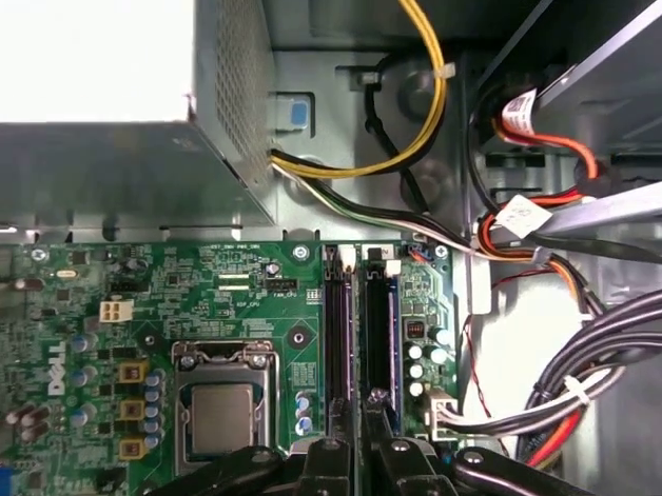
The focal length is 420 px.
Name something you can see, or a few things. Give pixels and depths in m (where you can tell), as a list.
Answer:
- processor socket (222, 412): 0.203 m
- cables (566, 276)

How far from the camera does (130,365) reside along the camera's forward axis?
0.201 metres

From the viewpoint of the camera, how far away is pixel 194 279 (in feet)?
0.700

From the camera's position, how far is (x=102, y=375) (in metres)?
0.208

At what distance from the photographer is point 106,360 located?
20.8cm

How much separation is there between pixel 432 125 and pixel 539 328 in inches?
5.39

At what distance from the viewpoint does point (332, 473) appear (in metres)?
0.088

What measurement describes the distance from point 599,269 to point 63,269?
0.832ft

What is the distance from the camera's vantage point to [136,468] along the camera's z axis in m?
0.204

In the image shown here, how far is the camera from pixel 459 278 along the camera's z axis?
226 millimetres

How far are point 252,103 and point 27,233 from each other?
15.4 cm

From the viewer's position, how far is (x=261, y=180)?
0.173 meters

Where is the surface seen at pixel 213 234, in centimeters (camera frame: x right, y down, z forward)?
(-6.1, -0.7, 21.8)

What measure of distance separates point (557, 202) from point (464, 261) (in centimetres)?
7.0

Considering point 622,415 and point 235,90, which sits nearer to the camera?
point 235,90

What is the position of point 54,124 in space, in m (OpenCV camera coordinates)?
(-0.051, -0.023, 0.076)

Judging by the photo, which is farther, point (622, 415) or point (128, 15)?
point (622, 415)

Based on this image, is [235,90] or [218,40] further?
[235,90]
